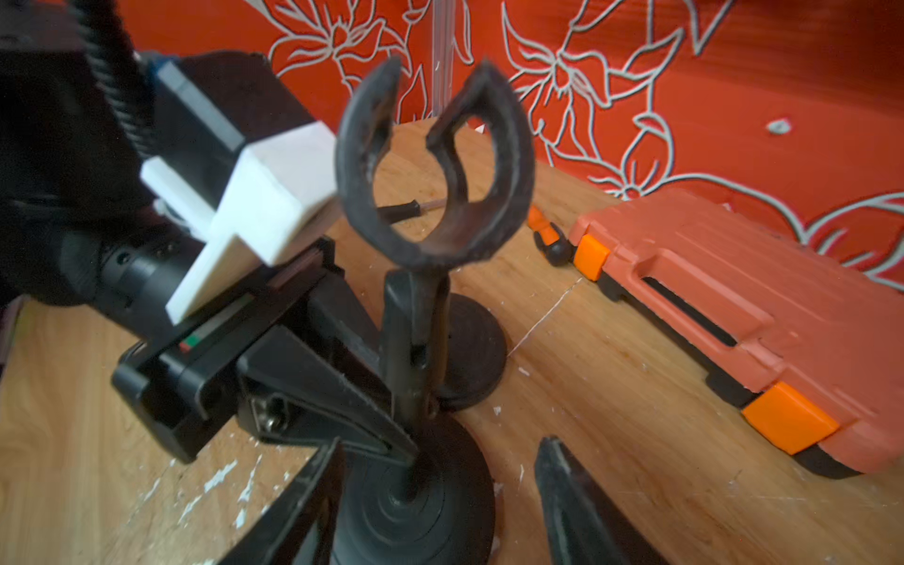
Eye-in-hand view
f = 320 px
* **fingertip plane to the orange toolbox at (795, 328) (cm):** 14
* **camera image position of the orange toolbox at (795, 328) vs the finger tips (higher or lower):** higher
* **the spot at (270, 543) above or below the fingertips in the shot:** below
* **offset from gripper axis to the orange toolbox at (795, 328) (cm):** right by 27, down by 6
